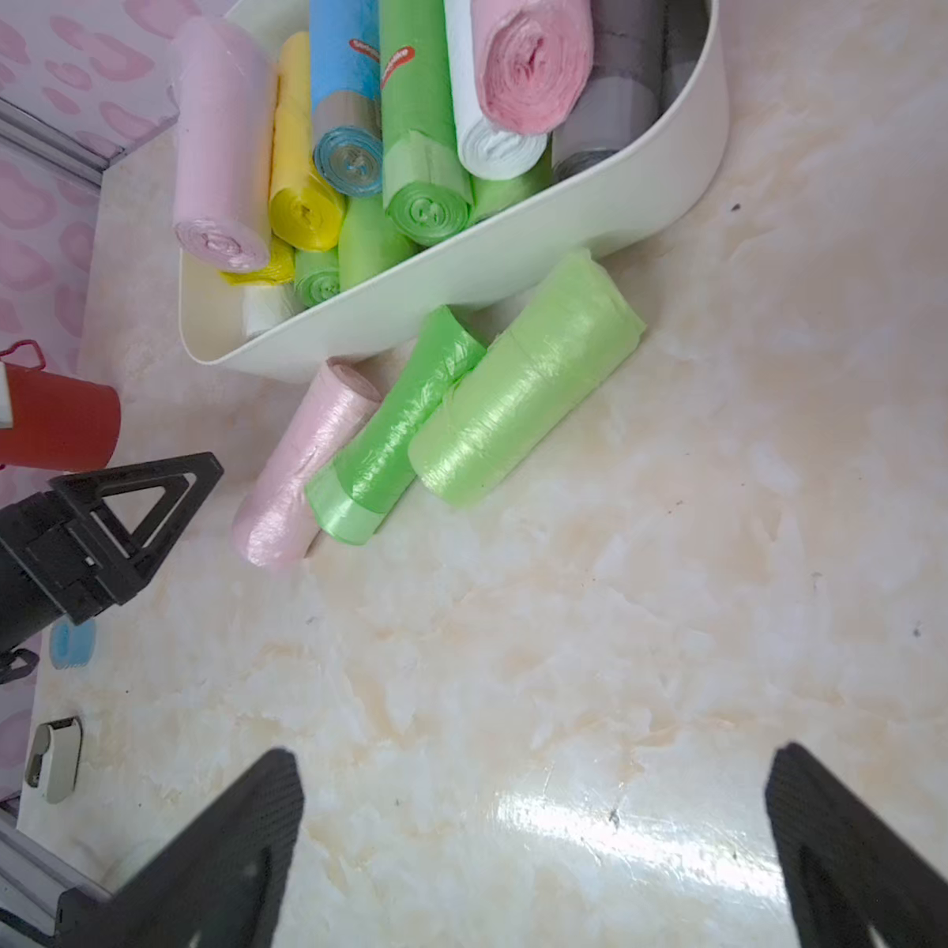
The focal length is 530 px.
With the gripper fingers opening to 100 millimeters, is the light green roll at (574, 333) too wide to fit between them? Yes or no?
no

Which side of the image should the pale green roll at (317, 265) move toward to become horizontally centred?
right

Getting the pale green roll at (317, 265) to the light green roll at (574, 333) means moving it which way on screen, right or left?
right

